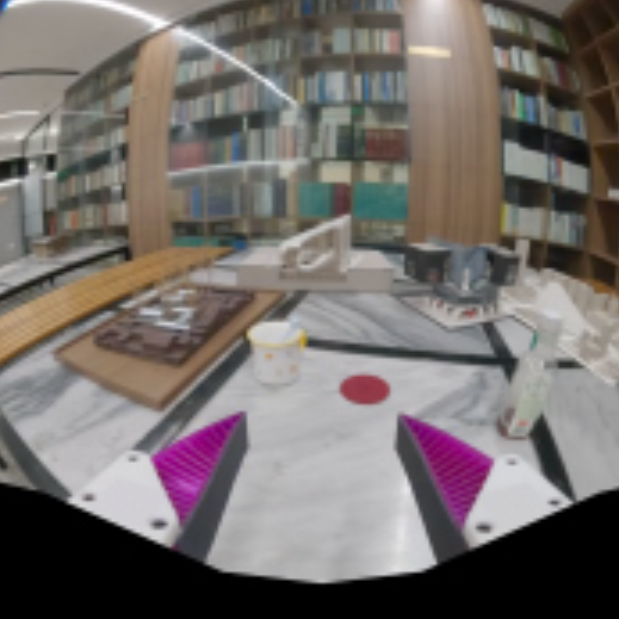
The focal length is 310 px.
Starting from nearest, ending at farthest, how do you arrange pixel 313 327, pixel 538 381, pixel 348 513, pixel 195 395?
pixel 348 513
pixel 538 381
pixel 195 395
pixel 313 327

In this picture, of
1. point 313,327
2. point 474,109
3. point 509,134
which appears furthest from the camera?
point 509,134

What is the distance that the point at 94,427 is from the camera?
1.337 feet

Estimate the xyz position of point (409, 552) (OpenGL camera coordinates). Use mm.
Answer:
(104, -265, -244)

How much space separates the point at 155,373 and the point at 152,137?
306.4 cm

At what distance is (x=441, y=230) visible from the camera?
2.215 m

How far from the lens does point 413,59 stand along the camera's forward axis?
69.38 inches

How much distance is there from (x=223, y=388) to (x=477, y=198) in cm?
230.3

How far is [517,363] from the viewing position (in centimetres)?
58.9

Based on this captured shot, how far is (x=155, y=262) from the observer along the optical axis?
181.2cm

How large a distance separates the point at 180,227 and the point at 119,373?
266.1 centimetres

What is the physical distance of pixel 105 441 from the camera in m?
0.383

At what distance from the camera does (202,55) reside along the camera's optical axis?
6.979ft

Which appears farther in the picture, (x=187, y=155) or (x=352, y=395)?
(x=187, y=155)

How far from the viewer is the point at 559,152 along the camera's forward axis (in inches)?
74.30

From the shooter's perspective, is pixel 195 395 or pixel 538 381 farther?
pixel 195 395

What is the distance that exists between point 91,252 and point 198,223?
3.591ft

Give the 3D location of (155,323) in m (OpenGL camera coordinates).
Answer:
(-0.368, -0.036, -0.684)

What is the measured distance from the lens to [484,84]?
5.460ft

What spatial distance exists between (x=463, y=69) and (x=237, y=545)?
9.416 feet

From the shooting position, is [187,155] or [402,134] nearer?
[402,134]

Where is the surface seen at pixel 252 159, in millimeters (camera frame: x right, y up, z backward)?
(-502, 1281, -2435)

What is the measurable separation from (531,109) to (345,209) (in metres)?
1.882
